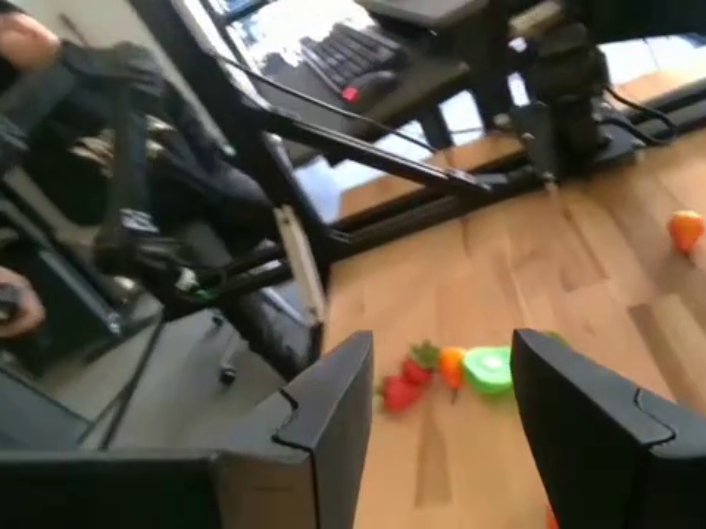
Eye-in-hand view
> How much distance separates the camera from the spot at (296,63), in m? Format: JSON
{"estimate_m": 1.186}
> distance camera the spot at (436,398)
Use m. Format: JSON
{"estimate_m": 0.429}
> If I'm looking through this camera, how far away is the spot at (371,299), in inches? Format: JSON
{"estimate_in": 22.6}
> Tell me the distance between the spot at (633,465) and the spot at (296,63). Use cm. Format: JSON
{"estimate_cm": 125.5}
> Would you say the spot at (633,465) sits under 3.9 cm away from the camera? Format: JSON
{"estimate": false}
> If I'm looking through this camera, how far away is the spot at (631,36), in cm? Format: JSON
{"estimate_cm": 28.4}
